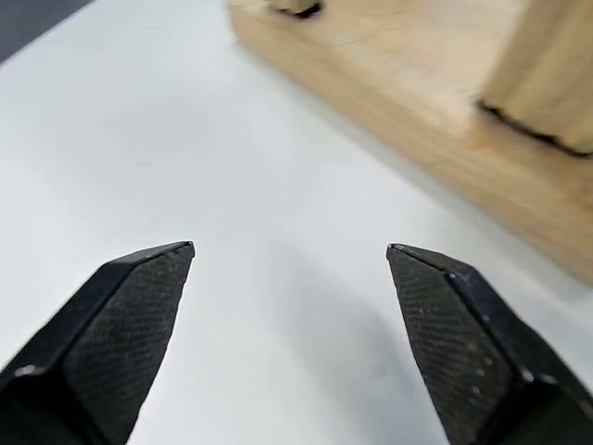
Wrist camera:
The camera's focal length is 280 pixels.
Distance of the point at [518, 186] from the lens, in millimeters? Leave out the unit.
107
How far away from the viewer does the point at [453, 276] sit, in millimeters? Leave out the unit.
64
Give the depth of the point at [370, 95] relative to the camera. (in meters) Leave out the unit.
0.138
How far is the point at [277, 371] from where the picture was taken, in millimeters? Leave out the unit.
112
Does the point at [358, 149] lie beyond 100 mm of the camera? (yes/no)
Yes
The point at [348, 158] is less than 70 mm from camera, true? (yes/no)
No
